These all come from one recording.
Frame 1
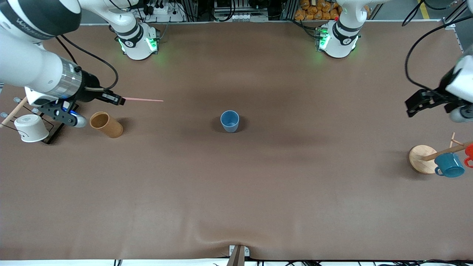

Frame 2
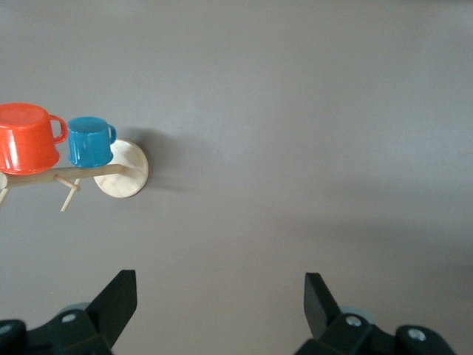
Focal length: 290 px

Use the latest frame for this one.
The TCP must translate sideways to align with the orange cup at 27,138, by 248 millimetres to the left.
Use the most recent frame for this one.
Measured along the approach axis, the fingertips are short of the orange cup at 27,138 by 190 millimetres.
